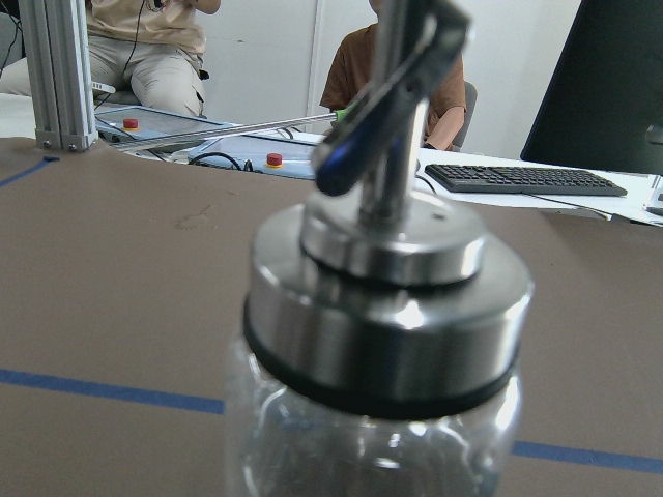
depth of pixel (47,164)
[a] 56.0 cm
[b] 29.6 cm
a
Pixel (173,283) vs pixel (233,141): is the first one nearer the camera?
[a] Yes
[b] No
a
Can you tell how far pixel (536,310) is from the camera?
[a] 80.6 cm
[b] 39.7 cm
b
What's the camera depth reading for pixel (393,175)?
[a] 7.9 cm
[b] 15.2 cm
a
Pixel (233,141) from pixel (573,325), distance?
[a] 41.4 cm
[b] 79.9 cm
b
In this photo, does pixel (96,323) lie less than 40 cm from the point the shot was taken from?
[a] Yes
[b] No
a
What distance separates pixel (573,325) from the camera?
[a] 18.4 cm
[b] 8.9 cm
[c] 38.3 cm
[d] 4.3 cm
c
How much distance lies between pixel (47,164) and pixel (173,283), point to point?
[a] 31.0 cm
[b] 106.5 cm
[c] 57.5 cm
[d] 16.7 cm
a
